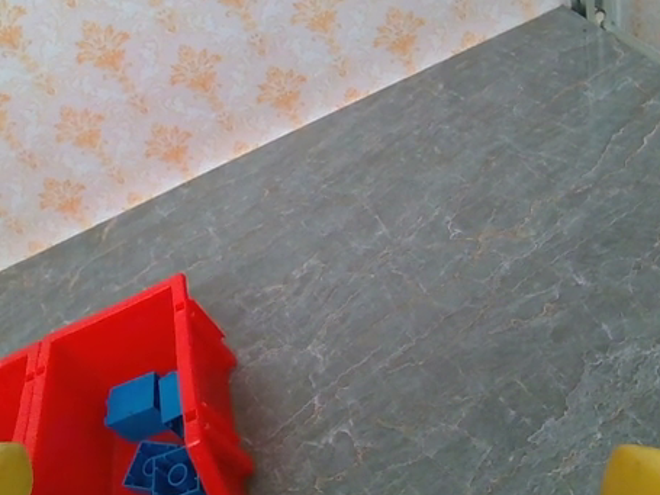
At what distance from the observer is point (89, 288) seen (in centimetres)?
57.7

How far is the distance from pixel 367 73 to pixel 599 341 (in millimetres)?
410

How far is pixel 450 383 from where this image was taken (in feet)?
1.182

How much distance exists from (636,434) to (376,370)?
157 millimetres

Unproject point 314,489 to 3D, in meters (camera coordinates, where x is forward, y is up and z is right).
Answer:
(0.345, -0.149, -0.010)

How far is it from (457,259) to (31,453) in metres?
0.315

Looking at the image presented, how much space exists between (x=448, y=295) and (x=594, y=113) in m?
0.212

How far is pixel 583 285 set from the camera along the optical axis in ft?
1.227

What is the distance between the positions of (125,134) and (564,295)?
0.484m

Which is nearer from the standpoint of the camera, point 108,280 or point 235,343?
point 235,343

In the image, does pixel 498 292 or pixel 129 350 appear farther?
pixel 129 350

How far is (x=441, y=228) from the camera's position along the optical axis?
1.491 feet

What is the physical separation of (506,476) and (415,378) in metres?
0.085

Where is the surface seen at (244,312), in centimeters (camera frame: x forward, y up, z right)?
(47.0, -5.5, -7.1)

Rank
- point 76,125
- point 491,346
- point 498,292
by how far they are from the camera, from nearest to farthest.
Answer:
point 491,346 < point 498,292 < point 76,125

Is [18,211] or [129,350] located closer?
[129,350]

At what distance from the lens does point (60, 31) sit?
1.805 feet

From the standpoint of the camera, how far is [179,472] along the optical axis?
1.115 feet

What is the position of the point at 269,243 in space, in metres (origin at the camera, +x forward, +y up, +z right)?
(0.519, 0.004, -0.056)

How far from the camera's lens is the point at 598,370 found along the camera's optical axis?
1.090 ft

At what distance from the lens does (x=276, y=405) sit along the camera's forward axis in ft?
1.299

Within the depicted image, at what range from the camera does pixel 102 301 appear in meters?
0.553

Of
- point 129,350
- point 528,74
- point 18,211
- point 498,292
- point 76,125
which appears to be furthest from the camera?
point 18,211
